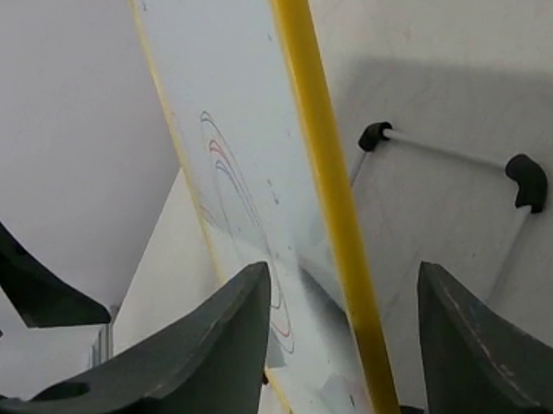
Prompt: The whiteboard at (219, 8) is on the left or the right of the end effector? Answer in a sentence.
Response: To reach the whiteboard, the hand has to go left.

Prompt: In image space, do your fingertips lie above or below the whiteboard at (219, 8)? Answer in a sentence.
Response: The fingertips appear below the whiteboard at (219, 8) in the photo.

